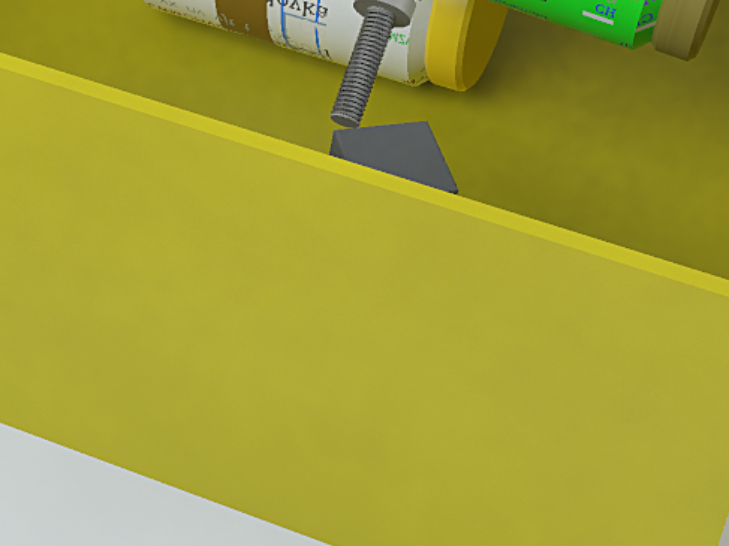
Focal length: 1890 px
Which object has the greater depth, the point at [60, 162] or the point at [141, 15]?
[A] the point at [60, 162]
[B] the point at [141, 15]
[B]

Which object has the greater depth, the bolt at [370, 45] or the point at [357, 183]?
[A] the point at [357, 183]
[B] the bolt at [370, 45]
[B]

Which object has the greater depth, the point at [318, 495] or the point at [547, 331]?
[A] the point at [547, 331]
[B] the point at [318, 495]
[B]

depth of the point at [407, 442]
[A] 55.2 centimeters
[B] 25.4 centimeters
[C] 5.4 centimeters
[D] 11.7 centimeters
[A]

So is the point at [569, 536] further from the camera than 140 centimeters, would you say?
[A] No
[B] Yes
[A]

